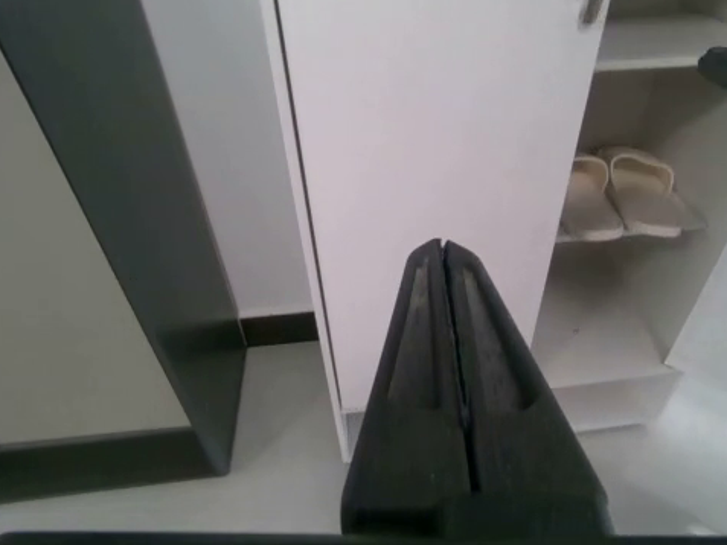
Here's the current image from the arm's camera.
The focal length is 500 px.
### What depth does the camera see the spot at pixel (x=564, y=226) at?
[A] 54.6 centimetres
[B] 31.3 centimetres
[A] 54.6 centimetres

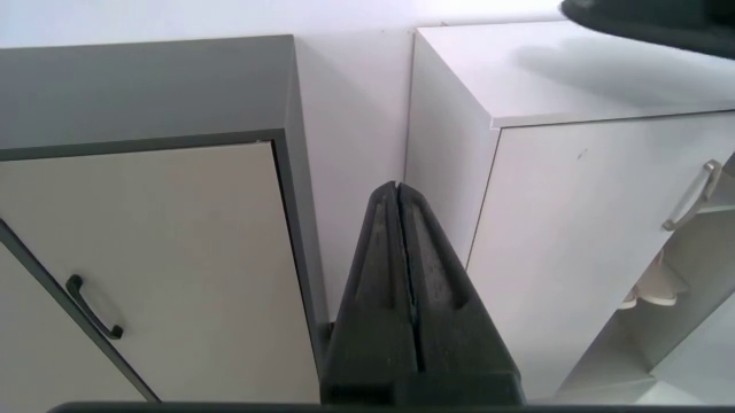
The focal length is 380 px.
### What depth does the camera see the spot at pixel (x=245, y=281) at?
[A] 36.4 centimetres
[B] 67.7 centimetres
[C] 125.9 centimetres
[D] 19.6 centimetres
[A] 36.4 centimetres

